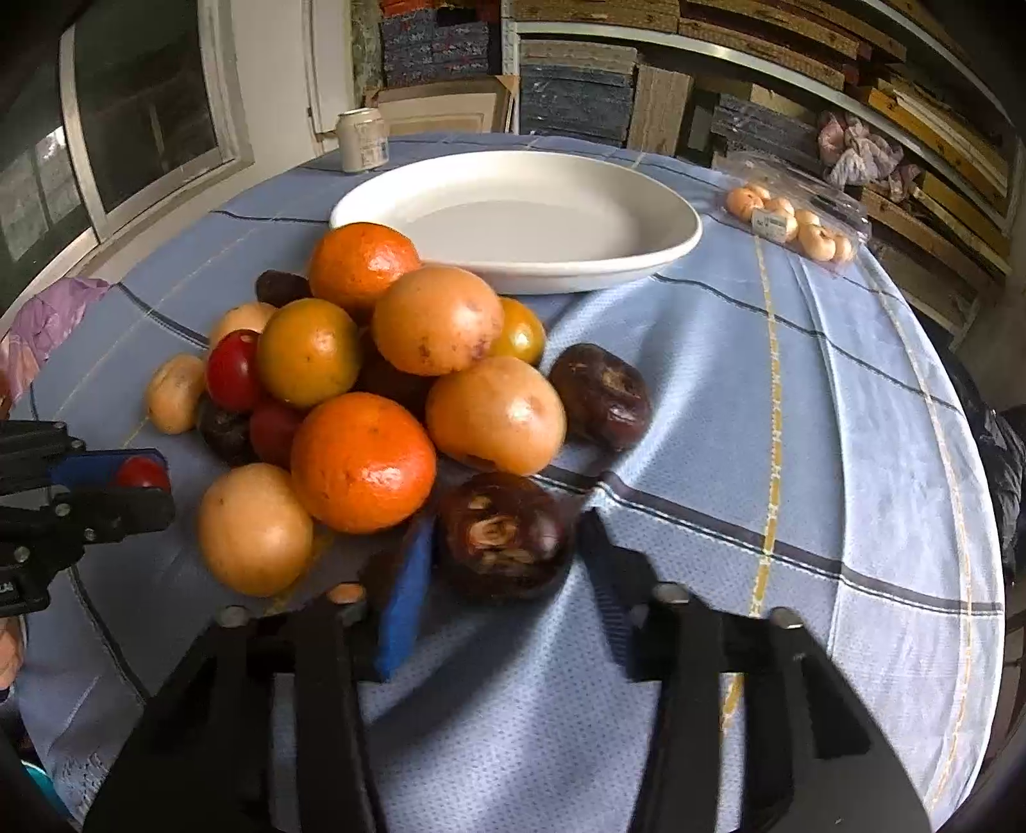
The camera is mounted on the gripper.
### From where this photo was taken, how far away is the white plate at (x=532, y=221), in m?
0.265 metres

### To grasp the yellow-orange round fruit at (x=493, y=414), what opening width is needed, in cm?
4.3 centimetres

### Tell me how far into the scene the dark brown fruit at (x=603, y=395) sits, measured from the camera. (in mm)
132 millimetres

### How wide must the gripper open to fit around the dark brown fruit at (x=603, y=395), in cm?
4.0 centimetres

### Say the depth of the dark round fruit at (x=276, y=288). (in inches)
6.7 inches

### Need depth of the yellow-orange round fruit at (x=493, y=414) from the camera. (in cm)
11.1 centimetres

